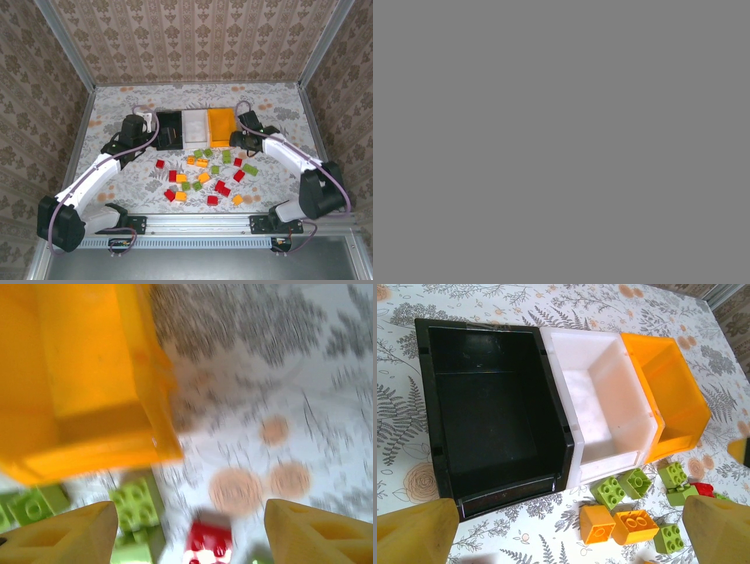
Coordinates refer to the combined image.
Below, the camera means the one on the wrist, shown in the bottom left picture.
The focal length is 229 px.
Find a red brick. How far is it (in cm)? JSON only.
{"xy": [209, 540], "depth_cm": 15.8}
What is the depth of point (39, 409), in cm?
17.7
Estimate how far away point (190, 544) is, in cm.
15.9
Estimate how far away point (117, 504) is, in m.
0.166
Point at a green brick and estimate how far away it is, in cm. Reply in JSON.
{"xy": [135, 503], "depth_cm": 16.6}
